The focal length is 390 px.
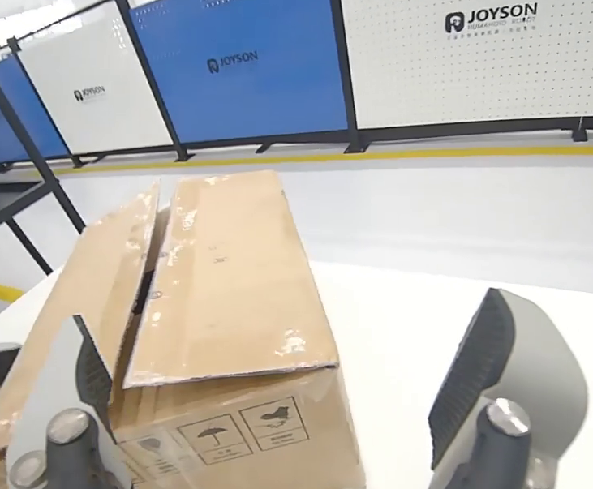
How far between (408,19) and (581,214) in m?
1.323

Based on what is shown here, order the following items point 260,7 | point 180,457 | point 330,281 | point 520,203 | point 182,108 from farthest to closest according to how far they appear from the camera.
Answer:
point 182,108, point 260,7, point 520,203, point 330,281, point 180,457

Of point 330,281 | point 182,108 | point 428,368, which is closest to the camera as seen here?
point 428,368

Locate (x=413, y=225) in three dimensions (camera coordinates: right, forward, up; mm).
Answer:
(509, 1750, 69)

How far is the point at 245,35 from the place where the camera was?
2515mm

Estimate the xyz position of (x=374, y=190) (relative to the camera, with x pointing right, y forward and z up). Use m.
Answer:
(0.396, 2.084, 0.260)

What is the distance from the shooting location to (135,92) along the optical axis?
3057 mm

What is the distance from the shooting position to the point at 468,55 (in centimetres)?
208.1

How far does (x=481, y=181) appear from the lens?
1914 mm

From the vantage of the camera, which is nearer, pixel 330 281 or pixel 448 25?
pixel 330 281

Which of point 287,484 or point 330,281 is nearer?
point 287,484

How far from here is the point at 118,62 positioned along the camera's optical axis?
295.0 cm

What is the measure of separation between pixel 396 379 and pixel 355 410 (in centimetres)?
5.2

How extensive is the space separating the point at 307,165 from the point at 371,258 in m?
1.099

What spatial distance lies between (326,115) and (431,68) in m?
0.708

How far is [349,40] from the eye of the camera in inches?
90.32

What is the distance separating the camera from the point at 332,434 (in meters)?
0.251

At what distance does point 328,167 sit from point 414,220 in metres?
0.833

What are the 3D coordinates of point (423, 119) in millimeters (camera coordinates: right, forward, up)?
(746, 2383, 729)

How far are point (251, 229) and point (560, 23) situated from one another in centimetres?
220.8

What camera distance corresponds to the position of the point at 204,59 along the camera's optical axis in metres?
2.727

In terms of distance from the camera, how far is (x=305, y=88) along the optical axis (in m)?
2.567

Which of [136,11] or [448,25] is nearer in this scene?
[448,25]
